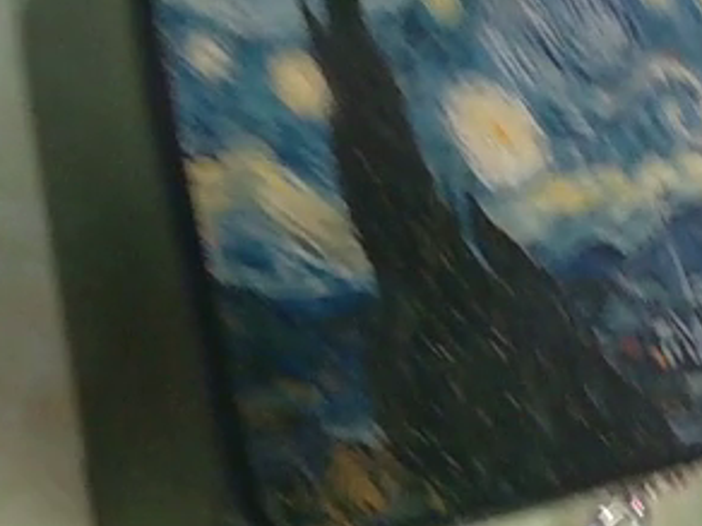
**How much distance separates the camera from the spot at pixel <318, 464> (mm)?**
Maybe 176 millimeters.

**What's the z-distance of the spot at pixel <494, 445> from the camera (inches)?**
Maybe 7.8 inches.

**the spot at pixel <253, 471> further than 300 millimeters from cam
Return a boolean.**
false

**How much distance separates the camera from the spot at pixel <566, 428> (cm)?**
Depth: 20.9 centimeters.

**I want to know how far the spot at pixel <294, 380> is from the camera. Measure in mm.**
Estimated at 180 millimeters.

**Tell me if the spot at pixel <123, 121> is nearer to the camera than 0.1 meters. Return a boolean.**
false

